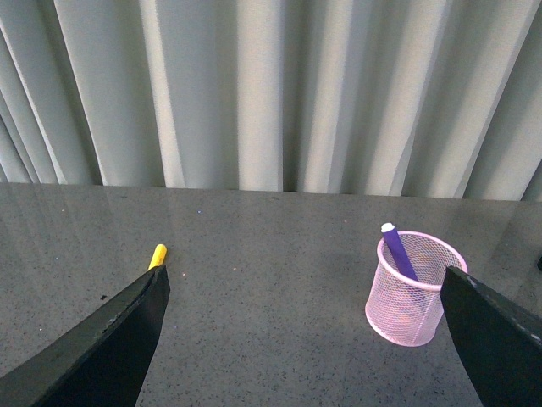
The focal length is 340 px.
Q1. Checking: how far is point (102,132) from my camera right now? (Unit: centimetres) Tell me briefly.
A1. In camera coordinates, point (102,132) has a depth of 60.0 centimetres.

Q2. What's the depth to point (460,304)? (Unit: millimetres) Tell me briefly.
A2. Measured from the camera, point (460,304) is 91 millimetres away.

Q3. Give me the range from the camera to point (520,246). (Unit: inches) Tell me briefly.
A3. Seen from the camera, point (520,246) lies at a depth of 21.5 inches.

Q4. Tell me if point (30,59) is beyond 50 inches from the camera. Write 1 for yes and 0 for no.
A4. 0

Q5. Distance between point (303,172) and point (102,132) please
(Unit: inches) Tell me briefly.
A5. Straight-line distance, point (303,172) to point (102,132): 14.8 inches.

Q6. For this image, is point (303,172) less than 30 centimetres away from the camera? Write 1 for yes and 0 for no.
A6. 0

